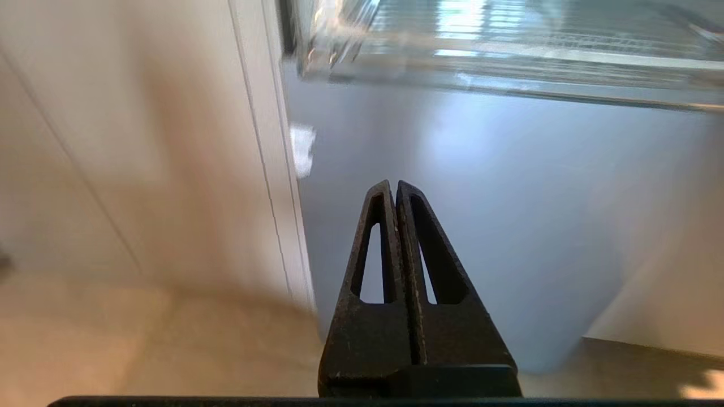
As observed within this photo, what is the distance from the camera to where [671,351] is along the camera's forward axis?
0.970m

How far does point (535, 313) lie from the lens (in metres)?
0.770

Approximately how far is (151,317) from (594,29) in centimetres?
124.4

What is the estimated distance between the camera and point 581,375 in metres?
0.934

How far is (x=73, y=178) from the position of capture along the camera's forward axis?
85.4 centimetres

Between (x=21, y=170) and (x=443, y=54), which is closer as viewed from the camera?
(x=443, y=54)

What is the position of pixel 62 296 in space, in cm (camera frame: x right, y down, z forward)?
(-94.9, 30.2, 114.5)

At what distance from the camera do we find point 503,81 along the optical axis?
0.473 m

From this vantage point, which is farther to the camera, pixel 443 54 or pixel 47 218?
pixel 47 218

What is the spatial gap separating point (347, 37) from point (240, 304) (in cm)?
87.1

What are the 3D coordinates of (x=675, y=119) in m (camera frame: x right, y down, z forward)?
(0.396, -0.103, 0.473)

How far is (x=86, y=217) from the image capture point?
3.120 ft

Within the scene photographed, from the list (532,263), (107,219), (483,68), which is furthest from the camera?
(107,219)

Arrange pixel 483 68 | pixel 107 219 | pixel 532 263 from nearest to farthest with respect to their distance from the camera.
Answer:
pixel 483 68 < pixel 532 263 < pixel 107 219

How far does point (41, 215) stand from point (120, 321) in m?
0.360

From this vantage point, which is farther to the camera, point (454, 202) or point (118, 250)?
point (118, 250)

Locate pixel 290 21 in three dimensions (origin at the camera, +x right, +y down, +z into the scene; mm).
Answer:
(-109, -260, 537)

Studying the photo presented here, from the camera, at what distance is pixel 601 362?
0.958m

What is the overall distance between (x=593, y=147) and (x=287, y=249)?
66.5cm

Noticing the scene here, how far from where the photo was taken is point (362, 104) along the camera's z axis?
20.53 inches

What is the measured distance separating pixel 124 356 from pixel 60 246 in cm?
37.8

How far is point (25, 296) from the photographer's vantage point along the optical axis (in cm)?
114.6

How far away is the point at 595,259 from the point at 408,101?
0.442m
